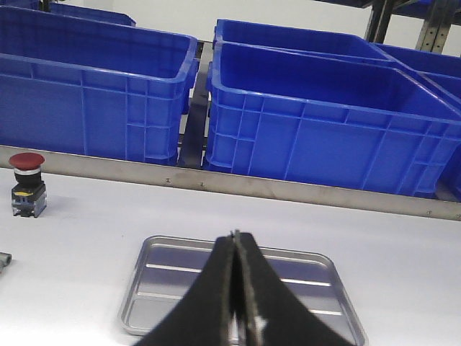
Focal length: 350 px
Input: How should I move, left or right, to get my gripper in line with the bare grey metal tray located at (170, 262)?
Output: Left
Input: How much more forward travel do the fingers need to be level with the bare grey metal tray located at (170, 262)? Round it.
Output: 0.25 m
